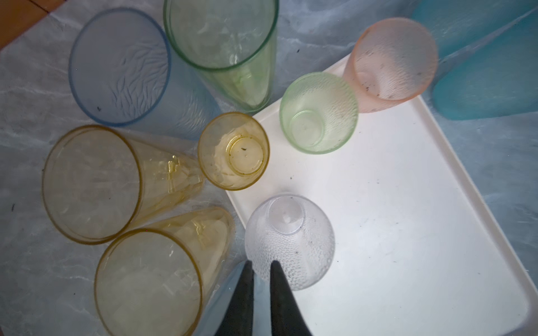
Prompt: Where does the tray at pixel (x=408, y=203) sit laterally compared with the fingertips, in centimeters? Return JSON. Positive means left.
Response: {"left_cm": -19.0}

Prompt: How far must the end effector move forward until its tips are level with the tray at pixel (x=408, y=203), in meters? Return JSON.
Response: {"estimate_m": 0.132}

